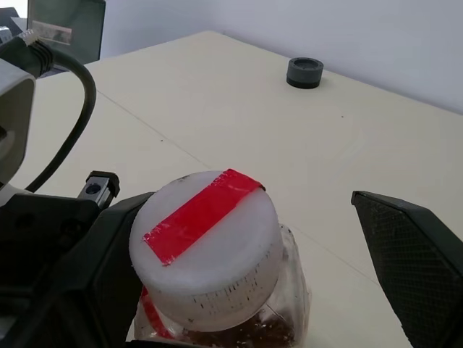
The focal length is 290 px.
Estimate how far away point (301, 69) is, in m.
0.50
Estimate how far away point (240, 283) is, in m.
0.07
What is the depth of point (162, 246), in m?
0.07
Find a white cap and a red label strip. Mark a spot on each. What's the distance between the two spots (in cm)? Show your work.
White cap: pixel (218, 284), depth ≈ 6.4 cm
Red label strip: pixel (176, 233), depth ≈ 7.1 cm
Offset in the image plane ≈ 1.4 cm
Depth offset = 7.1 - 6.4 = 0.7 cm
Total distance = √(offset in the image plane² + depth offset²) = √(1.4² + 0.7²) = 1.6 cm
